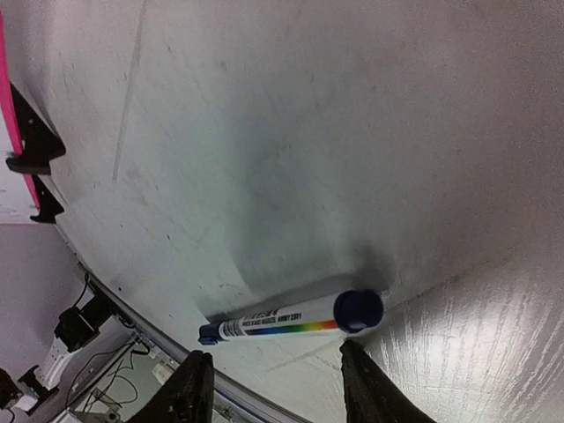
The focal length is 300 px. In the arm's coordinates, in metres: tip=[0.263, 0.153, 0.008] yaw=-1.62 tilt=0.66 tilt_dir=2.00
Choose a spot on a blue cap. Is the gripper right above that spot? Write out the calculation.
Blue cap: at (357, 308)
Going straight down, the gripper lands at: (307, 327)
Error right in the picture ≈ 0.014 m
Error up in the picture ≈ 0.038 m
Picture right, in the arm's axes = (cos(yaw), sin(yaw)) = (cos(-1.62), sin(-1.62)) = (-0.049, -0.999)
Picture up, in the arm's axes = (-sin(yaw), cos(yaw)) = (0.999, -0.049)
Move = error right · picture right + error up · picture up = 0.014 · (-0.049, -0.999) + 0.038 · (0.999, -0.049) = (0.037, -0.016) m
Target = tip + move = (0.263, 0.153) + (0.037, -0.016) = (0.300, 0.137) m
Distance to move = √(0.037² + (-0.016)²) = 0.040 m
Lined up (within 0.02 m)? 0.040 ≥ 0.02, so no
